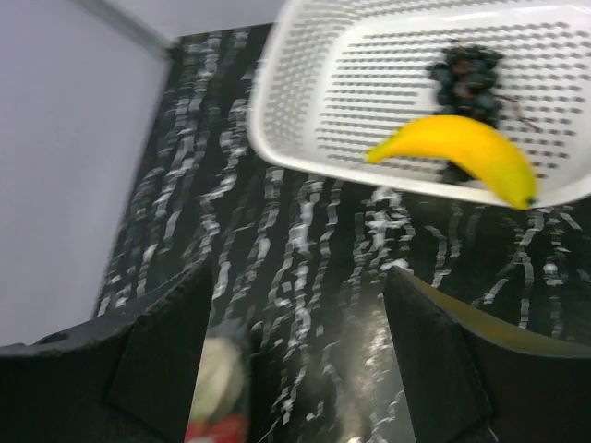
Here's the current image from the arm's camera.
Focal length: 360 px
Operator: Would a small move of the gripper to the camera's right take it farther from the yellow toy banana at pixel (459,149)?
Robot: no
Operator: Which side edge of the frame is the yellow toy banana at pixel (459,149) closest to: right or left?
Robot: right
